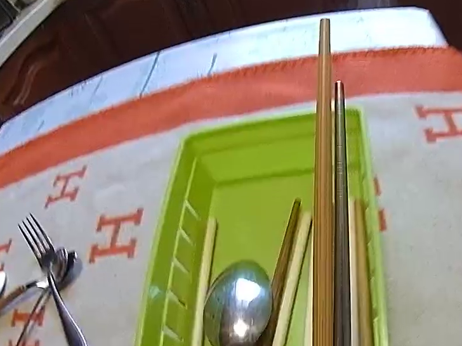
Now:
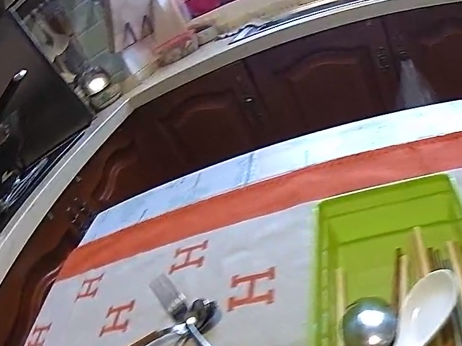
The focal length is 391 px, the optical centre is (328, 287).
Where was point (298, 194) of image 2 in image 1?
[190, 112]
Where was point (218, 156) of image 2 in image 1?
[143, 50]
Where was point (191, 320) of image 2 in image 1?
[52, 274]
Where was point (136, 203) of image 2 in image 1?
[38, 113]
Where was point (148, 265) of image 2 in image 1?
[31, 194]
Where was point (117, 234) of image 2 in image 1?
[12, 152]
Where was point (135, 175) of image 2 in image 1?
[55, 73]
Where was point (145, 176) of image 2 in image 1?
[65, 74]
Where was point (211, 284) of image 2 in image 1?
[80, 225]
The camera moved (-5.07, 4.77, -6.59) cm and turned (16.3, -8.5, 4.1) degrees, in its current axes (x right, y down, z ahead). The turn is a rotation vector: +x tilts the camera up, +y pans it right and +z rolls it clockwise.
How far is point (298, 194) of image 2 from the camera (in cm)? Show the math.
In image 1: (190, 112)
Lens distortion: too large to triangulate
Depth: about 42.7 cm
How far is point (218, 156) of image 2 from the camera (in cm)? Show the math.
In image 1: (143, 50)
Lens distortion: too large to triangulate
Depth: about 105.4 cm
